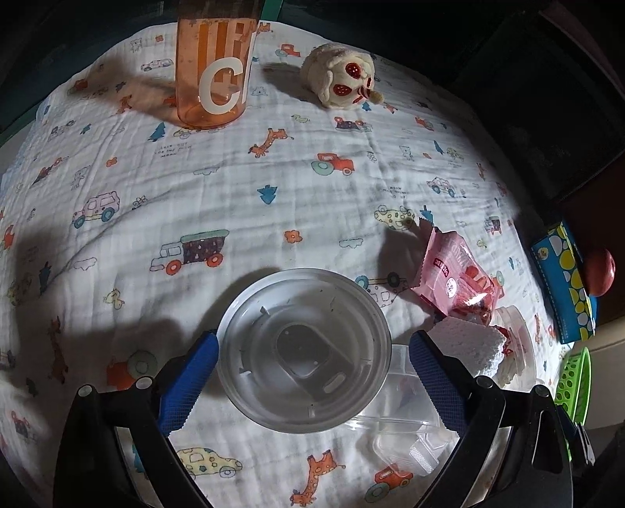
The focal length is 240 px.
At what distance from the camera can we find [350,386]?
109 mm

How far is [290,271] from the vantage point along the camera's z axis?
15.0 centimetres

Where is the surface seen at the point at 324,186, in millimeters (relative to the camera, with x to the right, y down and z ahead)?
(11, -69, 201)

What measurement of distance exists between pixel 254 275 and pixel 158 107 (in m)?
0.231

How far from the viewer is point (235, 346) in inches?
5.17

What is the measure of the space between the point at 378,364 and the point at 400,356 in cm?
6.7

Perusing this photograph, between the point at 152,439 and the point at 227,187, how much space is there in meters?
0.173

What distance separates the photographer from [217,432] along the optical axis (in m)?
0.113

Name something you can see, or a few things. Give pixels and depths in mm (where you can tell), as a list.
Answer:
- clear plastic tray [406,442]
- round clear plastic lid [304,348]
- white crumpled tissue [469,342]: 136 mm
- pink snack wrapper [455,279]: 189 mm

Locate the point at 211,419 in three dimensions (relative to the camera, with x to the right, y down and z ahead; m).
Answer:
(-0.061, 0.093, 0.115)

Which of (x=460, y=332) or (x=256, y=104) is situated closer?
(x=460, y=332)

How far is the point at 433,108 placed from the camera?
0.377m

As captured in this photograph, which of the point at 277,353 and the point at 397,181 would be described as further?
the point at 397,181

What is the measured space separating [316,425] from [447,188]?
296 millimetres

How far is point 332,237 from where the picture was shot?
7.28 inches

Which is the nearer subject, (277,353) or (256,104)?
(277,353)

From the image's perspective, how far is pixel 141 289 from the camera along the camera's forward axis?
129 millimetres

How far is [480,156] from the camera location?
1.187 feet
